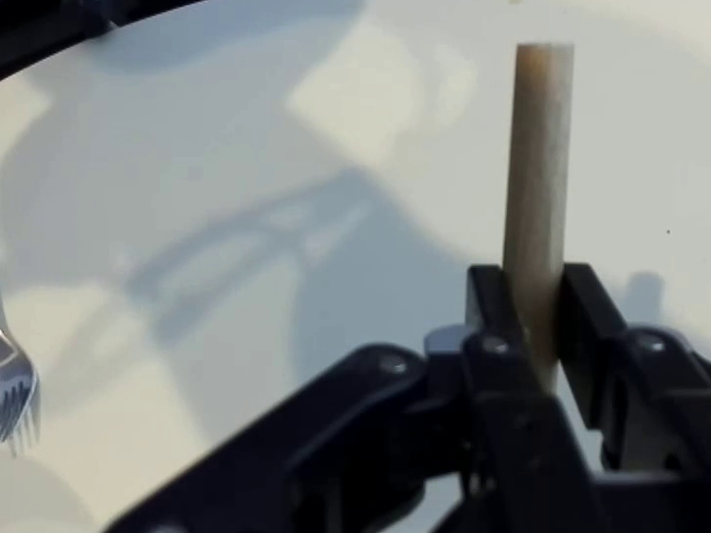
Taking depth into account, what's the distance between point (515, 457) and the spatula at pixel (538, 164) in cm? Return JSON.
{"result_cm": 7.8}
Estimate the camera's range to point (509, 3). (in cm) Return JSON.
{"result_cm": 34.1}
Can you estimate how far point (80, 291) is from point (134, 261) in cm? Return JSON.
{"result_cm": 3.5}
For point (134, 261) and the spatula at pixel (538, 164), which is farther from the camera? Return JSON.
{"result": "point (134, 261)"}
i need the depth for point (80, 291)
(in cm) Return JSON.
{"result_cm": 39.3}
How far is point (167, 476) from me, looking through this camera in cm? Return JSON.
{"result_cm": 33.7}
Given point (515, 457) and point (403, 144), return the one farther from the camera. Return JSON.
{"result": "point (403, 144)"}
